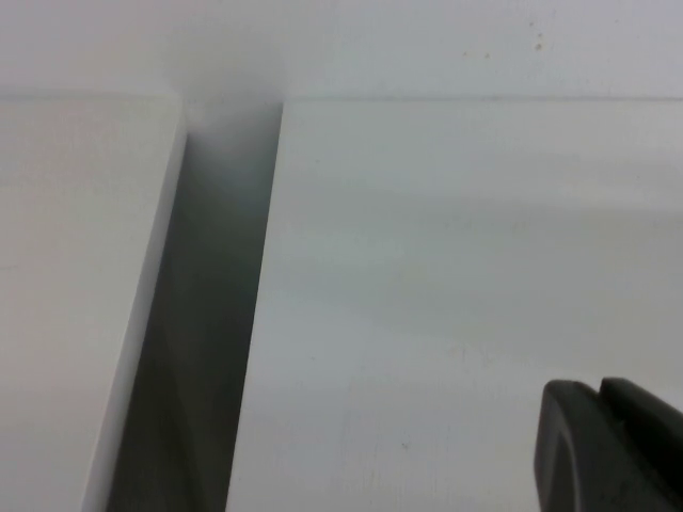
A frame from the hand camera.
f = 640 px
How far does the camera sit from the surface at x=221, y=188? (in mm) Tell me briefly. The surface at x=221, y=188 is at a depth of 613 mm.
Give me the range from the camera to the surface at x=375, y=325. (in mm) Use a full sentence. The photo places the surface at x=375, y=325 at a depth of 371 mm.
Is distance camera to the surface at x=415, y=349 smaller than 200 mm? no
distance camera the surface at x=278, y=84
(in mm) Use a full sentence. The surface at x=278, y=84 lies at roughly 542 mm from the camera.
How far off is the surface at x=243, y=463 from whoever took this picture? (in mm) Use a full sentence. Measured from the camera, the surface at x=243, y=463 is 313 mm away.
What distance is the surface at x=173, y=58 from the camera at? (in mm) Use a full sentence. In camera coordinates, the surface at x=173, y=58 has a depth of 525 mm.
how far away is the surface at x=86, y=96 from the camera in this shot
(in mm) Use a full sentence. The surface at x=86, y=96 lies at roughly 553 mm from the camera.
